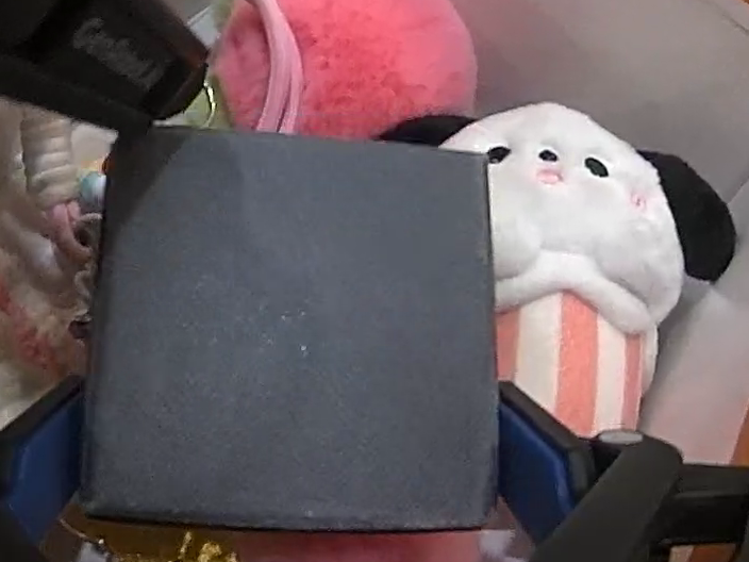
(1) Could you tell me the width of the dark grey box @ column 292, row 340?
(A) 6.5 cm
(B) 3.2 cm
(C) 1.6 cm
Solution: (A)
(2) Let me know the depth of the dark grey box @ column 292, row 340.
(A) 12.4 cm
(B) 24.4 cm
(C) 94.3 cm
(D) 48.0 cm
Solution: (A)
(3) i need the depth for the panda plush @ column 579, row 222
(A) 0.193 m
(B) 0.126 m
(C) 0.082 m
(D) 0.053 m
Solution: (A)
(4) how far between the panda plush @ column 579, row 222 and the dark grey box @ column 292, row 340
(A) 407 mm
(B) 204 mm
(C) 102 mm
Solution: (C)
